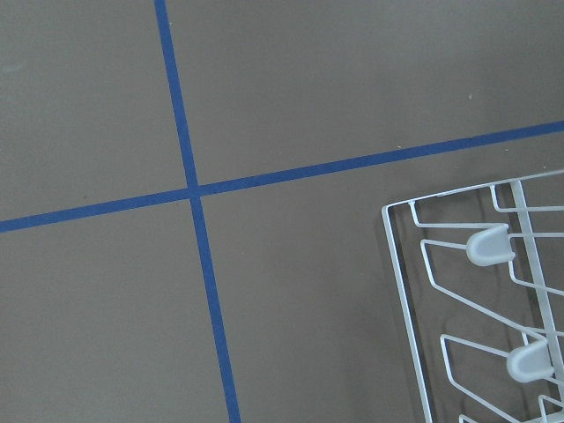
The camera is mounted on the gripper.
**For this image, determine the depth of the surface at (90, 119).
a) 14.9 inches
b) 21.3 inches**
a)

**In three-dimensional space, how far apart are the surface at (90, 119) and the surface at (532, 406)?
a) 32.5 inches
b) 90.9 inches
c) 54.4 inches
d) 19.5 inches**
d)

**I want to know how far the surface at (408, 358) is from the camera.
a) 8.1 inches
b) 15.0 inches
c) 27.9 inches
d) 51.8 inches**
b)

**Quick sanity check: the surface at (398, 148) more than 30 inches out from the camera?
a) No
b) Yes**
a)

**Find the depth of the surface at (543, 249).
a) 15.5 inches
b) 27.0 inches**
a)

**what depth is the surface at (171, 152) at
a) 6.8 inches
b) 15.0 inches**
b)

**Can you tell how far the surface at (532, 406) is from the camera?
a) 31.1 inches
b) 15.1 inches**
b)

